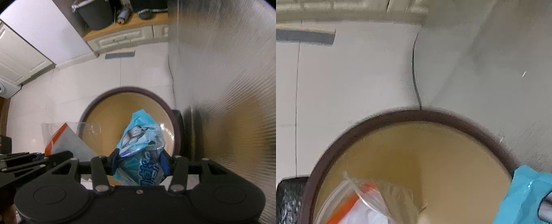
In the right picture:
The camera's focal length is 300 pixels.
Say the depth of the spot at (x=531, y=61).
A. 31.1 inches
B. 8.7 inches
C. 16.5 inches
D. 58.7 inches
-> C
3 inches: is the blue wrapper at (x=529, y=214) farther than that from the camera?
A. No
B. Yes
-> B
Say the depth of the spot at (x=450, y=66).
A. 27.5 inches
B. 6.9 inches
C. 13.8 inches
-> A
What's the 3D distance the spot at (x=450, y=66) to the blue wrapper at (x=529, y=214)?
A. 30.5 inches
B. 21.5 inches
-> B
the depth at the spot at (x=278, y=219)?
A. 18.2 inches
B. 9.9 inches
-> A
